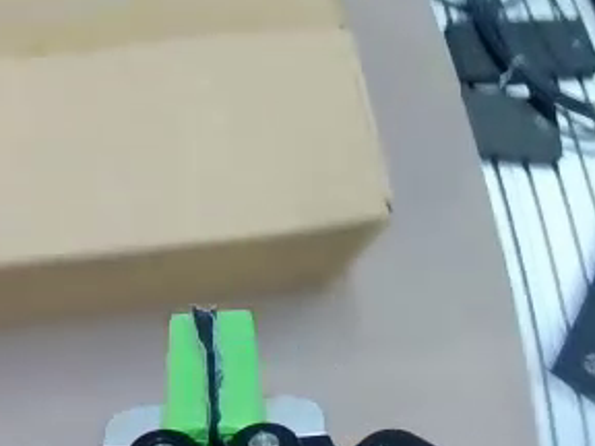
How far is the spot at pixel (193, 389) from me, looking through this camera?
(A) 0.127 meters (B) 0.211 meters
(A)
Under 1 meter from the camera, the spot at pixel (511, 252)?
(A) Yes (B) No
(A)
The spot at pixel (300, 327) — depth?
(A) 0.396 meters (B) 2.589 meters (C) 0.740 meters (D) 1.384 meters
(A)
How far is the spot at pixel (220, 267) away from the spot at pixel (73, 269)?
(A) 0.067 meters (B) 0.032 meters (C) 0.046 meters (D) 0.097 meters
(A)
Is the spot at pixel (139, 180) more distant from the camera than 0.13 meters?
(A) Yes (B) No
(A)
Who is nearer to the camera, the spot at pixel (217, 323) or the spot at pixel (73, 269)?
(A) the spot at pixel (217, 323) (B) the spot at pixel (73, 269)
(A)
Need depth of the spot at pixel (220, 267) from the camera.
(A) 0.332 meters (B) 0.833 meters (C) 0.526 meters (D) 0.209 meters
(A)
